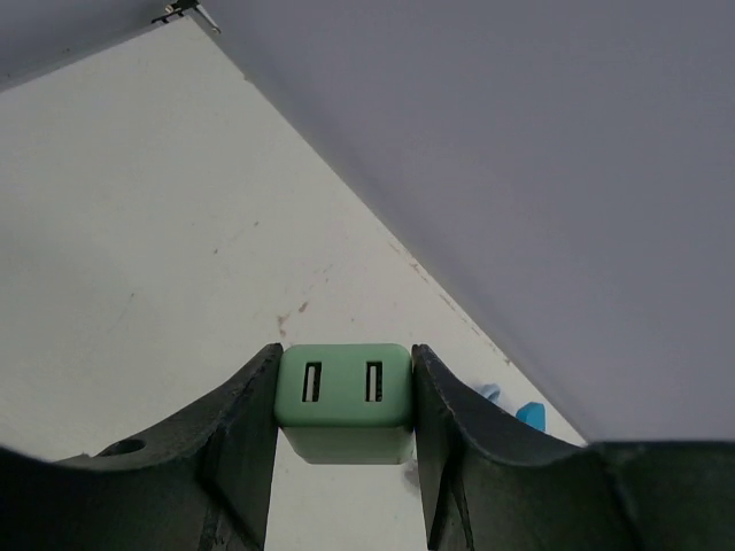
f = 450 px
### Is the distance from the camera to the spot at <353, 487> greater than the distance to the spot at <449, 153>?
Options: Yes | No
No

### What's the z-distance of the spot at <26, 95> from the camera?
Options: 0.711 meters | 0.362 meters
0.362 meters

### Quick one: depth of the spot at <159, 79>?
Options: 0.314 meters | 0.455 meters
0.455 meters

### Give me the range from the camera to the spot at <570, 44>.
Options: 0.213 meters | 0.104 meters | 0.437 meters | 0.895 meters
0.437 meters

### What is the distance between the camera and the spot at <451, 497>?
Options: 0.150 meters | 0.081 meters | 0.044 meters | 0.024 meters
0.081 meters

